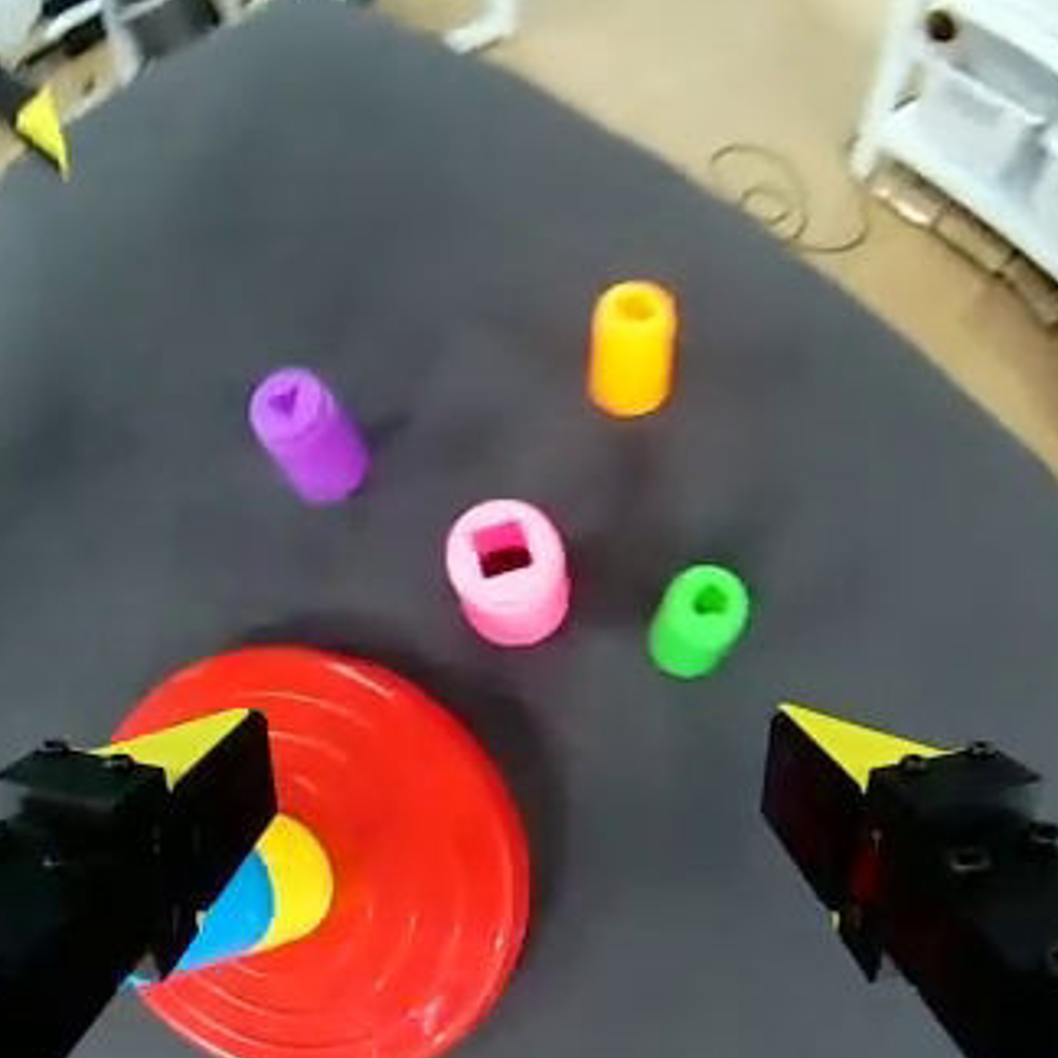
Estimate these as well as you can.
(1) Judging by the image, how wide do you think the orange cylinder is (m)? Answer in JSON.
Solution: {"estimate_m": 0.033}
(2) Give the depth of the green cylinder relative to the camera. (in m) Answer in JSON.
Solution: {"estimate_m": 0.208}
